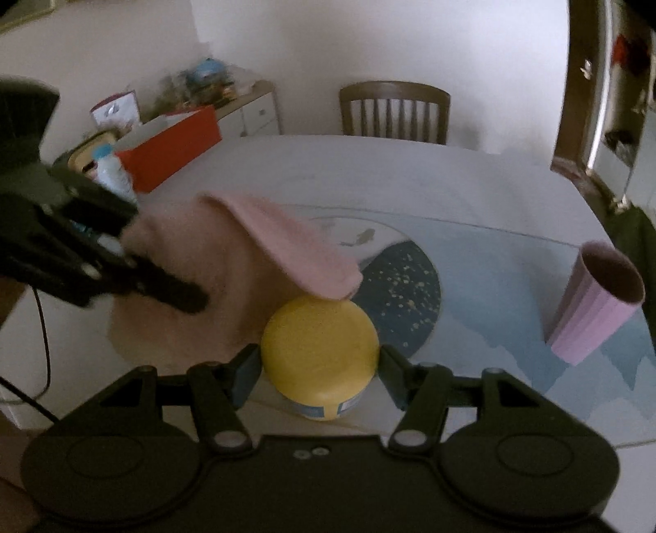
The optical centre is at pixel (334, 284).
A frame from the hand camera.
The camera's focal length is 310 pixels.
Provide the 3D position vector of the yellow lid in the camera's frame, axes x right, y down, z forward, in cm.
-0.2, 2.9, 13.1
